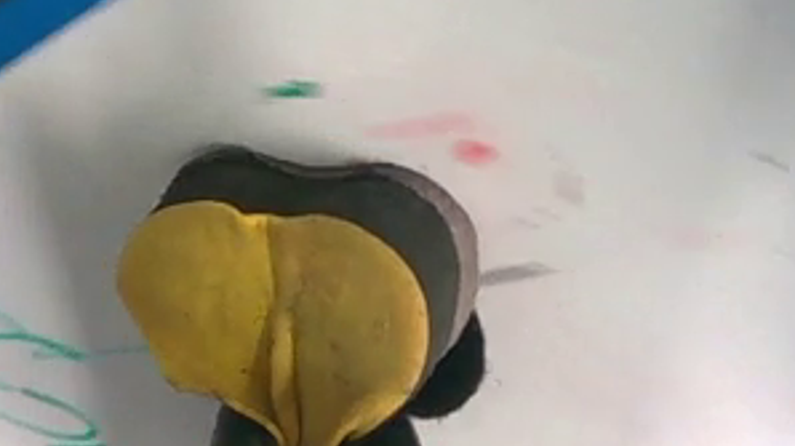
1. If one arm comes in from the left edge of the photo and another from the right, which arm is nearer to the yellow cloth at x=273, y=303, left or right? Format: JSON
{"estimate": "left"}
2. If the yellow cloth at x=273, y=303 were shoved to the right across the picture, would it head toward the edge or the middle? Format: JSON
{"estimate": "the middle"}
